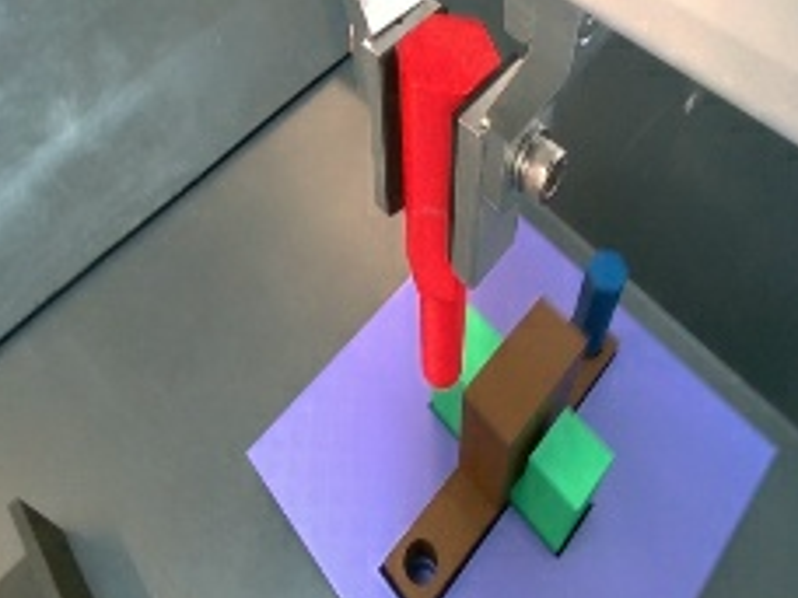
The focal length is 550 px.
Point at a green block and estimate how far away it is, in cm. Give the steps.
Pixel: (558, 484)
Endpoints: (532, 524), (589, 432)
Span in pixels = √((589 - 532)² + (524 - 432)²) = 108 px
Real span ≈ 5.6 cm
Depth = focal length · real span / span in pixels = 550 · 5.6 / 108 = 28.5 cm
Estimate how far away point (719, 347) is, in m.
0.406
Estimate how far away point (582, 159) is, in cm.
43.1
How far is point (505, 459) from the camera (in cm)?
26.0
